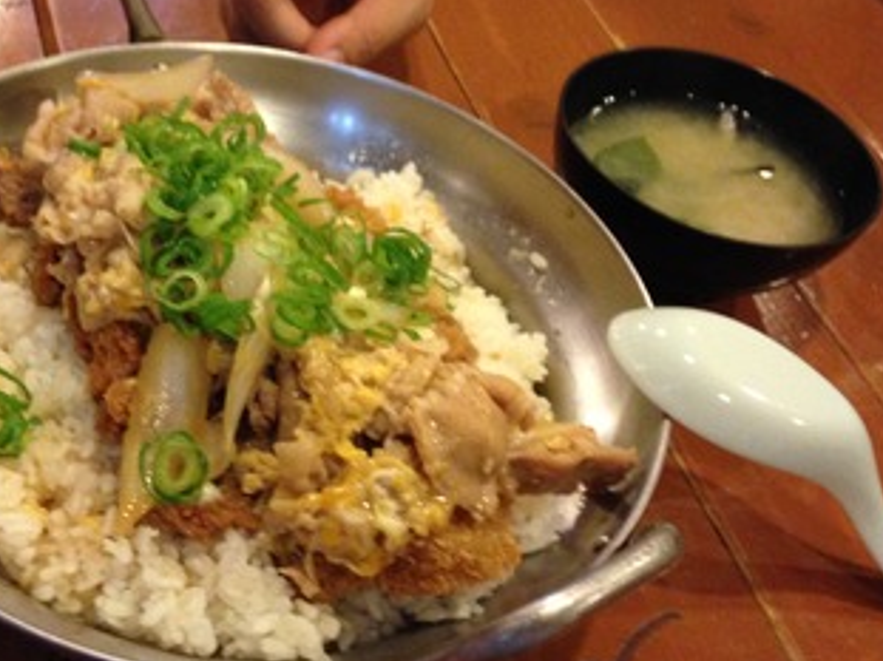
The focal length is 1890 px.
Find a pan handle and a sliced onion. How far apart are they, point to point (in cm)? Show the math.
Pan handle: pixel (555, 608), depth ≈ 46.4 cm
Sliced onion: pixel (163, 409), depth ≈ 54.8 cm
Offset in the image plane ≈ 11.0 cm
Depth offset = 54.8 - 46.4 = 8.4 cm
Distance = √(offset in the image plane² + depth offset²) = √(11.0² + 8.4²) = 13.8 cm
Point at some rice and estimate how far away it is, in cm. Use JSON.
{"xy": [146, 560], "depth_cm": 53.3}
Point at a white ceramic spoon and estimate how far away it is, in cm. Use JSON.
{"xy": [770, 421], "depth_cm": 56.9}
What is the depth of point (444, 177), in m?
0.667
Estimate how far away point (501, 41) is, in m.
0.809
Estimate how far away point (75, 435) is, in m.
0.574
